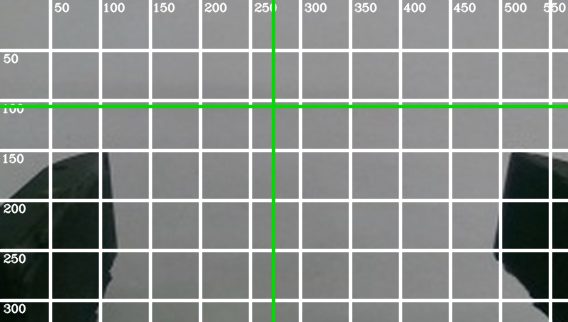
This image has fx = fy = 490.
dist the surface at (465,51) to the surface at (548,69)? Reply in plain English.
The vector from the surface at (465,51) to the surface at (548,69) has a length of 3.3 cm.
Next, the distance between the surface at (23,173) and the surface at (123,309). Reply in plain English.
The actual distance between the surface at (23,173) and the surface at (123,309) is close to 4.9 cm.
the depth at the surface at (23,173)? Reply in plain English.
The surface at (23,173) sits 13.2 cm from the camera.
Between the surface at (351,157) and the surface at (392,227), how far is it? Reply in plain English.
The 3D distance between the surface at (392,227) and the surface at (351,157) comes to 2.5 cm.
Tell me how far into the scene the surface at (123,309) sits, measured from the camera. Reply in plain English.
The camera is separated from the surface at (123,309) by 11.7 cm.
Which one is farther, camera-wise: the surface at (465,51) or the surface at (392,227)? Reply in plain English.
Between the surface at (392,227) and the surface at (465,51), the one that lies farther from the camera is the surface at (465,51).
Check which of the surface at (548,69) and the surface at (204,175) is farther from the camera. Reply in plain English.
Between the surface at (204,175) and the surface at (548,69), the one that lies farther from the camera is the surface at (548,69).
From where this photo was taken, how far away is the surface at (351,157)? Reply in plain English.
The z-distance from the camera to the surface at (351,157) is 15.4 cm.
